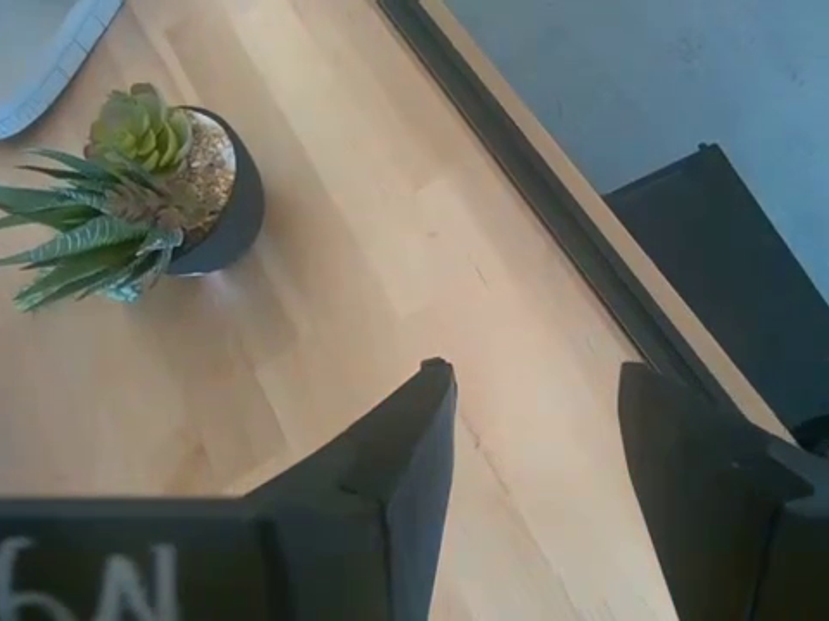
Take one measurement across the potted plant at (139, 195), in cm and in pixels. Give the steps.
Physical size: about 12.7 cm
Endpoints: (8, 265), (238, 143)
Size in pixels = sqrt((238 - 8)^2 + (265 - 143)^2) = 260 px
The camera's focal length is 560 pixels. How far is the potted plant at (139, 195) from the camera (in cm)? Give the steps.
Depth = focal length * physical size / size in pixels = 560 * 12.7 / 260 = 27.4 cm
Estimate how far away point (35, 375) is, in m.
0.368
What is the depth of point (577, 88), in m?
1.357
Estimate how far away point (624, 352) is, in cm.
30.8
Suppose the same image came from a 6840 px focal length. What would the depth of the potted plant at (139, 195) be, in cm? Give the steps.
Depth = focal length * physical size / size in pixels = 6840 * 12.7 / 260 = 334.1 cm
